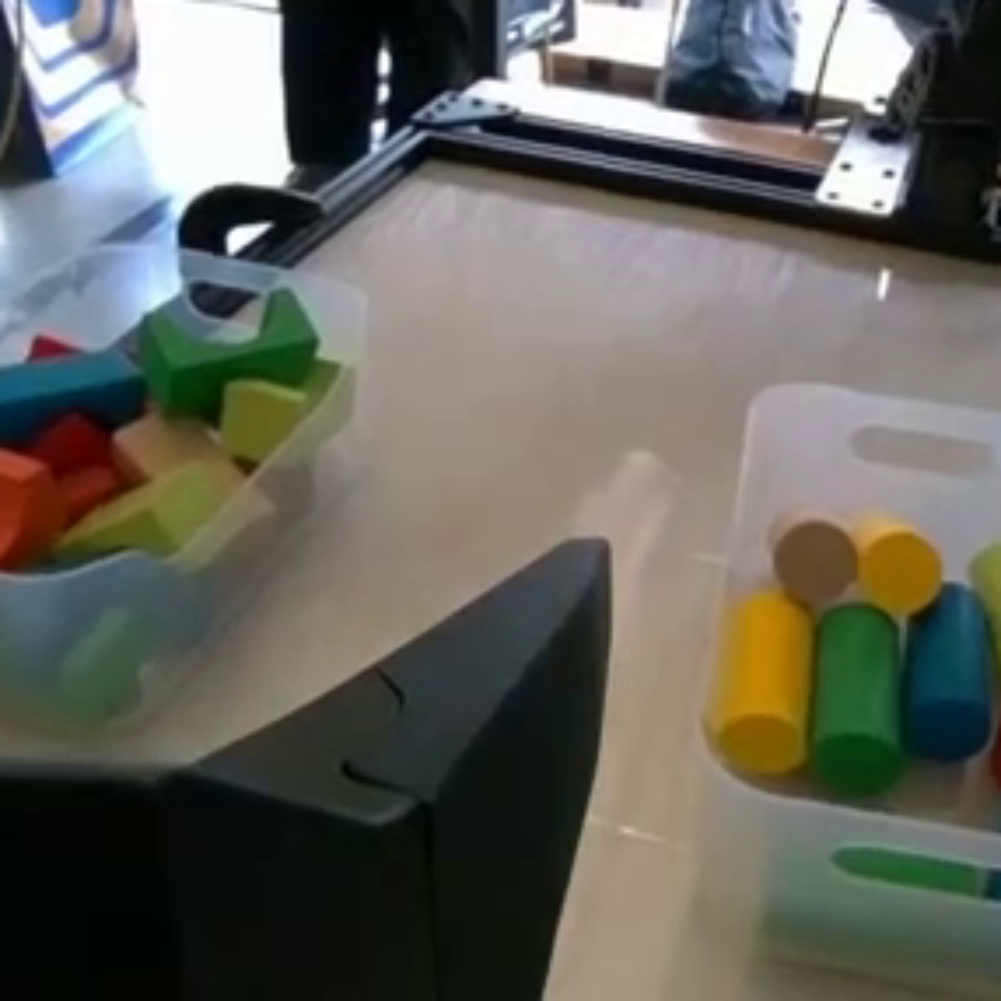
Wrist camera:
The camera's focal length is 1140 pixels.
If the yellow block at pixel <757, 705> drifted to the right in the image and the long blue block at pixel <946, 663> didn't move, would the two get closer horizontally?
yes
If this photo were rotated a quarter turn clockwise, would the yellow block at pixel <757, 705> end up below or above the long blue block at pixel <946, 663>?
above
